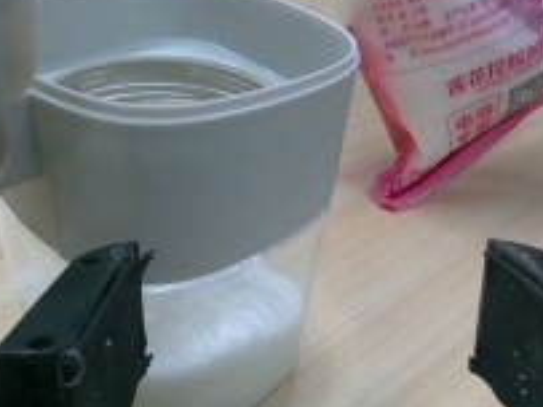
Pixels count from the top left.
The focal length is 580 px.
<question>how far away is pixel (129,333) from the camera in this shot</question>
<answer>roughly 3.4 inches</answer>
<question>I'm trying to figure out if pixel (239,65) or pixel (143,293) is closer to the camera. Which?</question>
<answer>pixel (143,293)</answer>
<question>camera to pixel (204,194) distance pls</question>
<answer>roughly 4.1 inches</answer>
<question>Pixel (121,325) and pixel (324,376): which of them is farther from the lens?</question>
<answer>pixel (324,376)</answer>
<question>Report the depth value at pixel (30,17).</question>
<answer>roughly 2.7 inches</answer>
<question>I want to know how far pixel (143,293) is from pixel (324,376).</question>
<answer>roughly 3.8 inches</answer>
